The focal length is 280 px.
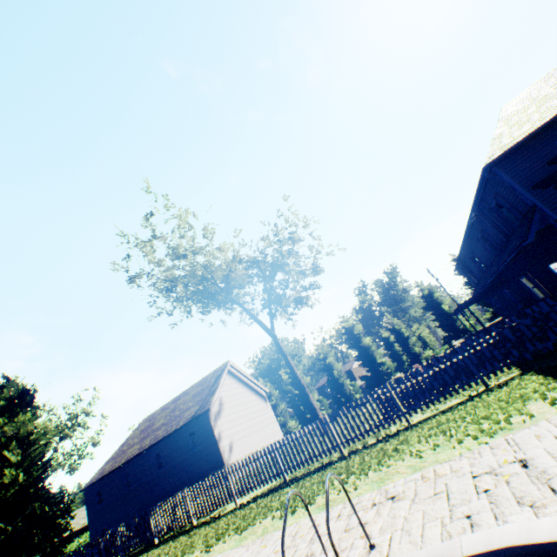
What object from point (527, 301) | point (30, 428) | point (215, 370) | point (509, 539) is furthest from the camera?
point (215, 370)

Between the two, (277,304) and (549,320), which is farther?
(277,304)

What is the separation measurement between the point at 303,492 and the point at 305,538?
3.34 meters

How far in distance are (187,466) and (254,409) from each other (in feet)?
27.1

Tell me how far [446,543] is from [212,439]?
84.4 feet

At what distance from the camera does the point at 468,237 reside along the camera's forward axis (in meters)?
20.4

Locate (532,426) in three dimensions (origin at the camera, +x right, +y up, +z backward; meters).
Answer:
(4.04, -2.36, -4.43)

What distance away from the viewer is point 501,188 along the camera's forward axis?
1275 cm

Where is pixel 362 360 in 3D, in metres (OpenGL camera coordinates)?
(11.08, -10.85, -36.75)

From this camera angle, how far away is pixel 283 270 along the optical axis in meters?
26.5

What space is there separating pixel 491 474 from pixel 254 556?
4.57 m

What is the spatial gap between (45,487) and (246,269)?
19.2 m

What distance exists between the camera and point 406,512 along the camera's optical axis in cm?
397

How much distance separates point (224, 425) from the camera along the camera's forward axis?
2602 cm

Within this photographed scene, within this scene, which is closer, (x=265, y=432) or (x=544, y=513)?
(x=544, y=513)

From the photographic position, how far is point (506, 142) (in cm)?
1264

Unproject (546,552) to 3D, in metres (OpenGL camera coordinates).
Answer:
(2.25, -2.30, -2.34)

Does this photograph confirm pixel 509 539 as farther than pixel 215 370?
No

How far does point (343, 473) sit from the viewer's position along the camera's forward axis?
7.66 metres

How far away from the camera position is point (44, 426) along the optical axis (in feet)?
104

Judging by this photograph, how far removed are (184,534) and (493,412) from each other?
41.3 feet

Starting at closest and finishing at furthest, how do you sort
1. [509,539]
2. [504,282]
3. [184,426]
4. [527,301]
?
[509,539], [527,301], [504,282], [184,426]

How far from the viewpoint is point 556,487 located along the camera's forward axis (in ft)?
9.47
